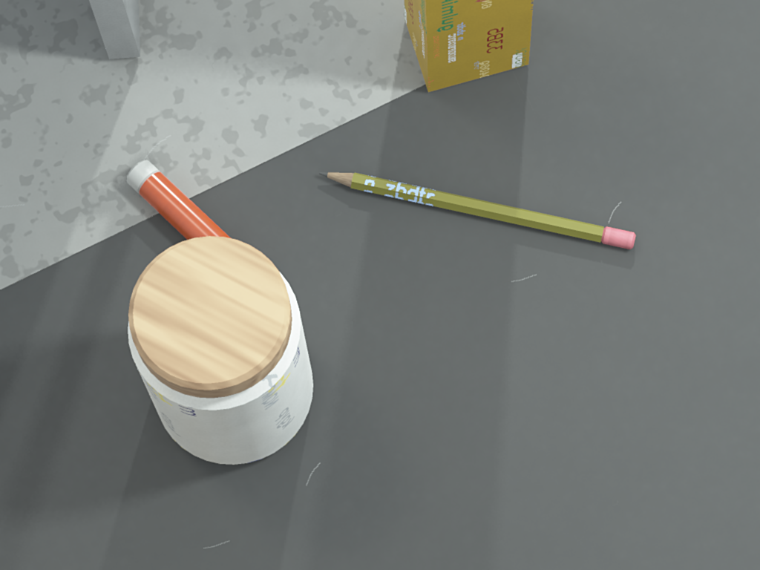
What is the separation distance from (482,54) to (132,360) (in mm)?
202

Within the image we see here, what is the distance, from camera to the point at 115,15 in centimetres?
96.6

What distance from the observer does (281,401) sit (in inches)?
35.02

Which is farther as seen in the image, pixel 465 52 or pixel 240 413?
pixel 465 52

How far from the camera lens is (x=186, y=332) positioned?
85.2 cm

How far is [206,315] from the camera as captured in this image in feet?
2.800

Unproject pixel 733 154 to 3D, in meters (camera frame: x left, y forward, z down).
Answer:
(-0.155, 0.985, -0.058)

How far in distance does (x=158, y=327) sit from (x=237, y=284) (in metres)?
0.034

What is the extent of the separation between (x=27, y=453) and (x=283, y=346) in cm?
15.6

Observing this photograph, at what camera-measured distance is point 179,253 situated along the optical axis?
86.2 centimetres

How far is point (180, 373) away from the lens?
2.776 feet

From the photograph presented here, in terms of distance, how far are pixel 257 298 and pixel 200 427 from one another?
2.58 inches

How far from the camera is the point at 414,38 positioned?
0.993m

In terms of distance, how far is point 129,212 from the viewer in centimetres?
98.5

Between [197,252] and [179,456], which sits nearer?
[197,252]

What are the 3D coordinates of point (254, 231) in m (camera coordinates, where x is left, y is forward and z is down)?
(0.055, 0.980, -0.024)

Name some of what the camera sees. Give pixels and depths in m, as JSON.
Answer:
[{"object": "jar", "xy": [221, 349], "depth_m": 0.849}]
